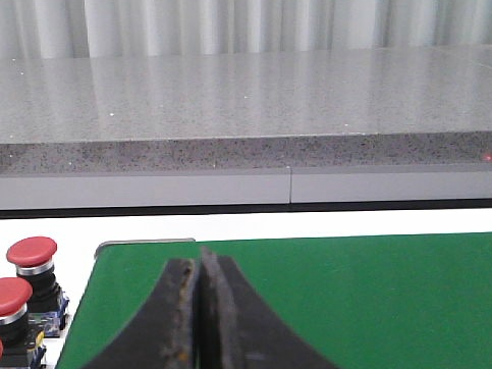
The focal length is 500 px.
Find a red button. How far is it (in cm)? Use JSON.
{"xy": [34, 251], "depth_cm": 38.4}
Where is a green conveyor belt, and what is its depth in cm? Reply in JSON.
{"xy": [395, 307], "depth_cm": 31.3}
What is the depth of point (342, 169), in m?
0.57
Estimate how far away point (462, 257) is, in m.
0.36
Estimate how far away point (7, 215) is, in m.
0.61
